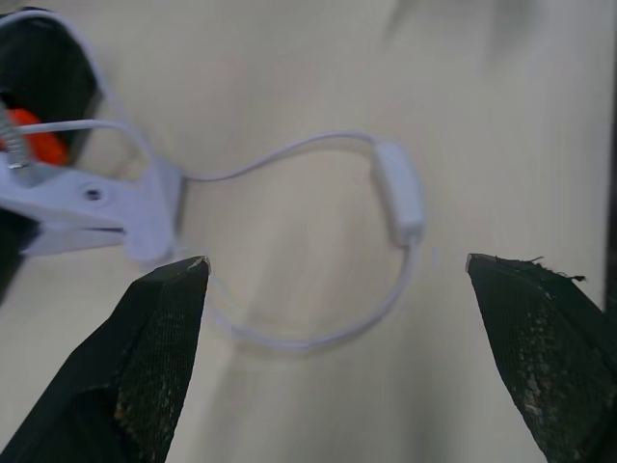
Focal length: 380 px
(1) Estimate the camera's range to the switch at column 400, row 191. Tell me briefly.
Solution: The depth is 19 centimeters.
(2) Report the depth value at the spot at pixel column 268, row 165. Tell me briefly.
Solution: That's 25 centimeters.
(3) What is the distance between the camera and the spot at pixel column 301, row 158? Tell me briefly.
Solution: 25 centimeters, roughly.
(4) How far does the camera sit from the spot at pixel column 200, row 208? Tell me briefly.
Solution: Estimated at 24 centimeters.
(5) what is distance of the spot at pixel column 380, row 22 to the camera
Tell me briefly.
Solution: 30 centimeters.
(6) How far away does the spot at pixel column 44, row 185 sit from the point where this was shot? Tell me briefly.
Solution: Estimated at 21 centimeters.
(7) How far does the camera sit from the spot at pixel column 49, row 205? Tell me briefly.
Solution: The depth is 21 centimeters.
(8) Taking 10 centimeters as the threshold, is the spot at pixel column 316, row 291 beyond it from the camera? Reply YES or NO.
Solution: YES.
